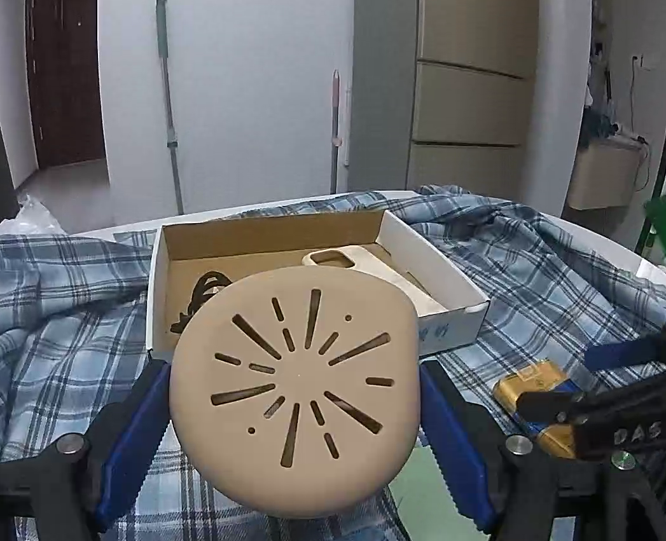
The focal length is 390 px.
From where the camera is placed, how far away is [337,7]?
124.3 cm

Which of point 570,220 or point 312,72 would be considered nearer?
point 312,72

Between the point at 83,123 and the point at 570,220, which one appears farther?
the point at 83,123

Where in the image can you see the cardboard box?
[451, 302]

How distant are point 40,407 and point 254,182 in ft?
4.432

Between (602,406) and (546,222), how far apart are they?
31.0 cm

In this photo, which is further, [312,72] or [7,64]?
[7,64]

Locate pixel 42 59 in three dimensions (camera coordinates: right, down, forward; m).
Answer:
(-2.747, -2.056, 2.579)

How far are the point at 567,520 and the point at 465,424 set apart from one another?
163 mm

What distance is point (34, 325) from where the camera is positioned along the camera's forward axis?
0.771 ft

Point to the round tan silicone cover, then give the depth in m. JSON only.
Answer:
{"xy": [294, 397], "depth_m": 0.103}

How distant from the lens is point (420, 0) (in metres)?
0.892

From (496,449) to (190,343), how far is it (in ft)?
0.289

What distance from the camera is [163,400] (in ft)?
0.325

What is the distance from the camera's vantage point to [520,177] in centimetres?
133.8

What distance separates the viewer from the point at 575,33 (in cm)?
118.7

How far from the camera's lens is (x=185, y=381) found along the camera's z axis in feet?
0.334

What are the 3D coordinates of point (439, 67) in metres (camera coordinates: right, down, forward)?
(0.324, -0.587, 1.006)

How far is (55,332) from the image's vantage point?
0.247 meters
